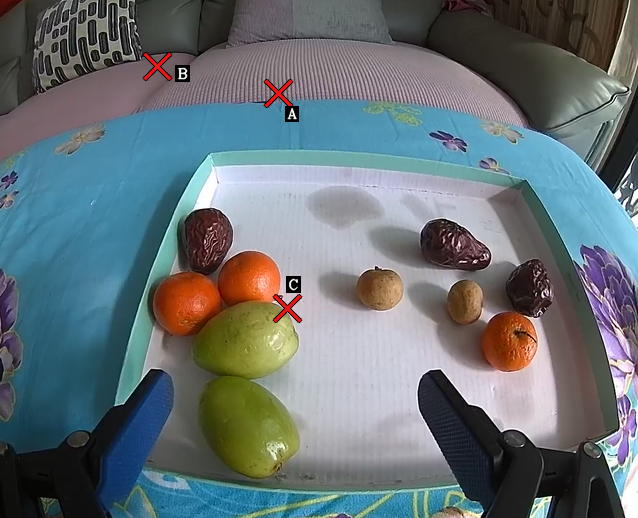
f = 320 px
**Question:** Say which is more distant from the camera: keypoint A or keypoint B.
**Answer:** The farther one is keypoint B.

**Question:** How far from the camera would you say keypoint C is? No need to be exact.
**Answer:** Maybe 19 centimetres.

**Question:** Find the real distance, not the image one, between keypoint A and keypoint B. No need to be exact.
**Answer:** About 49 centimetres apart.

